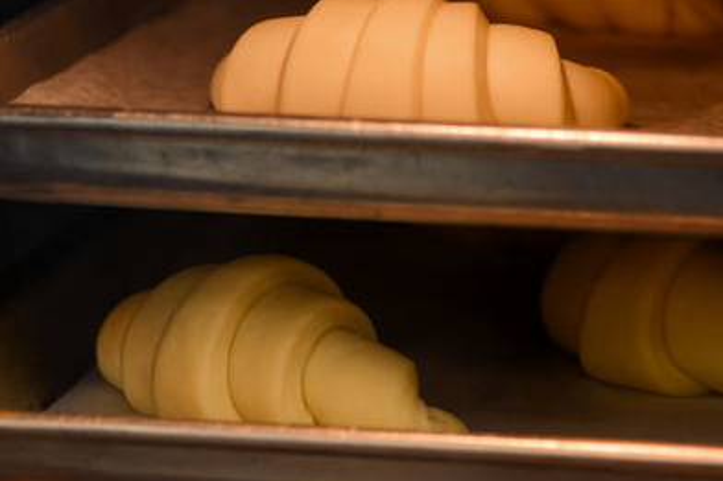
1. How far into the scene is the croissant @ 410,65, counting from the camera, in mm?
About 827 mm
